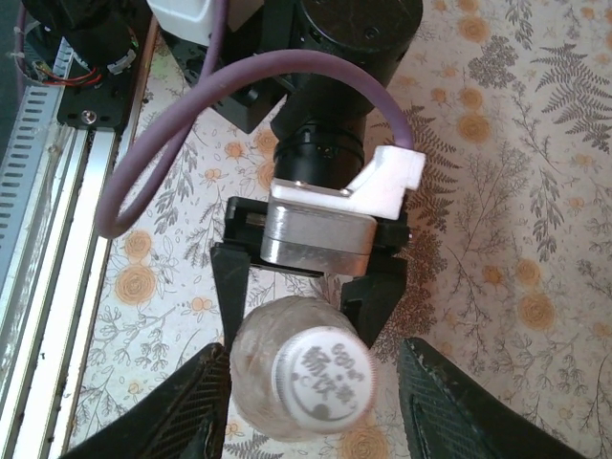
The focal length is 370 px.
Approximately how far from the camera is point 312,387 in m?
0.097

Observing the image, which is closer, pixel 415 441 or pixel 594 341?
pixel 415 441

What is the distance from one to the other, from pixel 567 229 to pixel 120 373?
0.481 m

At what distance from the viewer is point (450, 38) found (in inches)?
18.50

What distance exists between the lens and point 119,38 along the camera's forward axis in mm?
393

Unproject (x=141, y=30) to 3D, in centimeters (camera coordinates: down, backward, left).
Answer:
(-24.0, -43.5, 19.6)

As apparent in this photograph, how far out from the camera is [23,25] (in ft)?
1.403

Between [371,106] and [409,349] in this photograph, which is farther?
[371,106]

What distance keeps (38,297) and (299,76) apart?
332mm

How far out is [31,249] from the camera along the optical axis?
1.201 ft

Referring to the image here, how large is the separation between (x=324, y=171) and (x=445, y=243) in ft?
0.741

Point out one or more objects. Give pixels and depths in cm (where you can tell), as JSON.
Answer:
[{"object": "cap", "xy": [323, 371], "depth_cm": 9.8}, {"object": "bottle", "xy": [251, 356]}]

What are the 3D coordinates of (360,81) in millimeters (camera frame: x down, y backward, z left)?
(-53, -130, -18)

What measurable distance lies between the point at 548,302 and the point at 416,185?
0.323m

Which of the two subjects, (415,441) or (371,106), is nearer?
(415,441)

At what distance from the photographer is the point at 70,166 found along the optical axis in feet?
1.289

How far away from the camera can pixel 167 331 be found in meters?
0.355

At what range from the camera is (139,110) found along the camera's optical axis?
418 mm
